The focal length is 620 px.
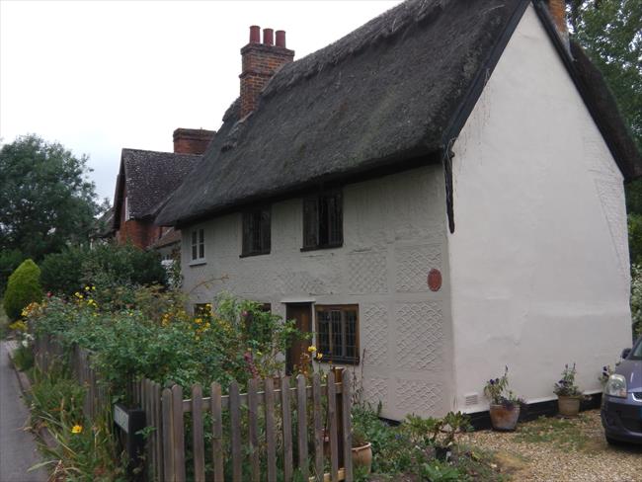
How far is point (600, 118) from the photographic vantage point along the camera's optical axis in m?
12.1

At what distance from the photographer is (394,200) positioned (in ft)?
34.1

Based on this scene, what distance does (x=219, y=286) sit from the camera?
15.9m

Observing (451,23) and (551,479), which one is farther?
(451,23)

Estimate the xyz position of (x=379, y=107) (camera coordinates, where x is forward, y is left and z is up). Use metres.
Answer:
(11.11, -1.05, 2.38)

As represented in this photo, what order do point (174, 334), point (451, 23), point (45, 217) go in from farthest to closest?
point (45, 217) > point (451, 23) > point (174, 334)

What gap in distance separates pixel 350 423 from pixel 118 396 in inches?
87.5

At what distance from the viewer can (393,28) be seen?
1320 centimetres

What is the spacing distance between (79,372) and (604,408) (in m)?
6.75

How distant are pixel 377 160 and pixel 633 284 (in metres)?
7.89

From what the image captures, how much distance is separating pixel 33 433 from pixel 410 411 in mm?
5446

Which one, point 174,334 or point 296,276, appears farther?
point 296,276

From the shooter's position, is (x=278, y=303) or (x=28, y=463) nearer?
(x=28, y=463)

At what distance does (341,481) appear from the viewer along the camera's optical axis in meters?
5.82

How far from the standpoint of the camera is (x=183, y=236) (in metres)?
18.7

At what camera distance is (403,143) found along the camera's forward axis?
937 centimetres

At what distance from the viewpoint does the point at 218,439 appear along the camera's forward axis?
4988mm

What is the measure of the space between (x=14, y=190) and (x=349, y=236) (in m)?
32.9

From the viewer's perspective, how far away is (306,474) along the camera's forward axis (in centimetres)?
550

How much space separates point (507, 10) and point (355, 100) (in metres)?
3.28

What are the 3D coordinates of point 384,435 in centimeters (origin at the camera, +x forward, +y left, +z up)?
(704, -72, -219)

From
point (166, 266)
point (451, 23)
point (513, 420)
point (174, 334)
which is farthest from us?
point (166, 266)

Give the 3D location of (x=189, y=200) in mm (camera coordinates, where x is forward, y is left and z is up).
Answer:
(17078, 3612, 1123)
